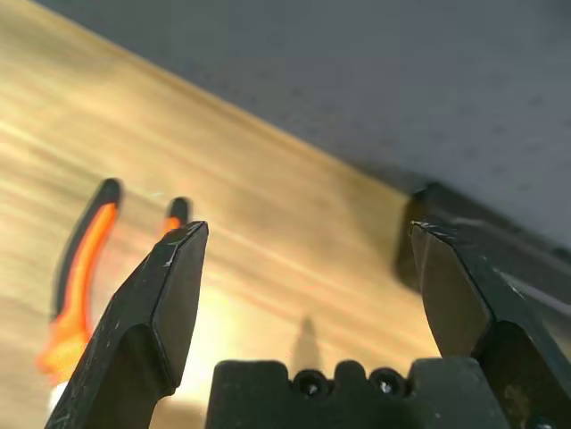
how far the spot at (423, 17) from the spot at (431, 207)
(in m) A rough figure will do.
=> Estimated: 0.11 m.
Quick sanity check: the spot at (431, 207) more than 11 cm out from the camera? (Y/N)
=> Y
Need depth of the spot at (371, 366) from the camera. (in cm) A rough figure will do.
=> Looks like 20 cm.
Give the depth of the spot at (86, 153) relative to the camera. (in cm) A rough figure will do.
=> Around 21 cm.
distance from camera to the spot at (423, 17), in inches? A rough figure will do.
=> Somewhere near 7 in.
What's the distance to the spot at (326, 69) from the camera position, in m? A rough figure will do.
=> The camera is 0.21 m from the spot at (326, 69).
